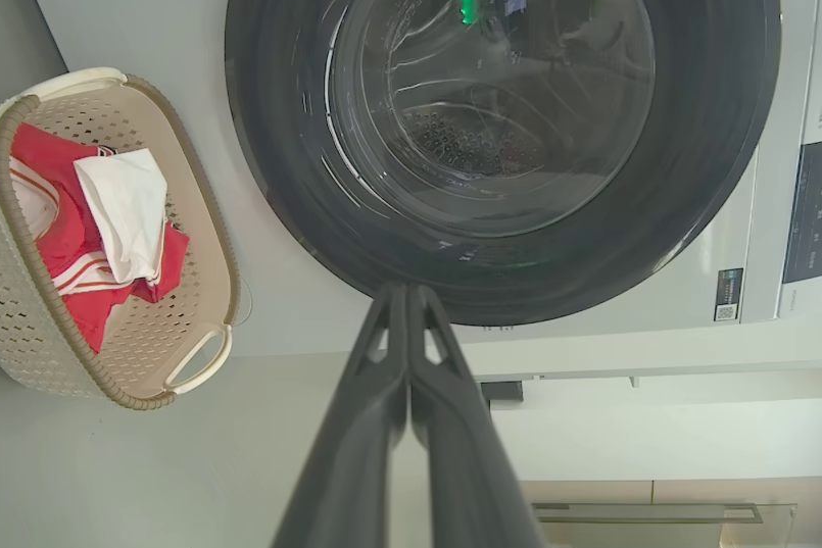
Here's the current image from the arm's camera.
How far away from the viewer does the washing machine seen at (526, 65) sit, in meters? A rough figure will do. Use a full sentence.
The distance between the lens and the washing machine seen at (526, 65) is 0.50 m.
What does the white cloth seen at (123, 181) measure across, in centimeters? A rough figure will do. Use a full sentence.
The real-world width of the white cloth seen at (123, 181) is close to 7 cm.
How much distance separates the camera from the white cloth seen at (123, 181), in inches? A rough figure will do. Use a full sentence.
Measured from the camera, the white cloth seen at (123, 181) is 18 in away.
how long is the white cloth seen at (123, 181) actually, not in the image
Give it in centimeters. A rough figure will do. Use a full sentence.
Physically, the white cloth seen at (123, 181) is about 13 cm in length.
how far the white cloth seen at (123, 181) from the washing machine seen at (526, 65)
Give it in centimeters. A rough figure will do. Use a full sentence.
The straight-line distance between the white cloth seen at (123, 181) and the washing machine seen at (526, 65) is 41 cm.
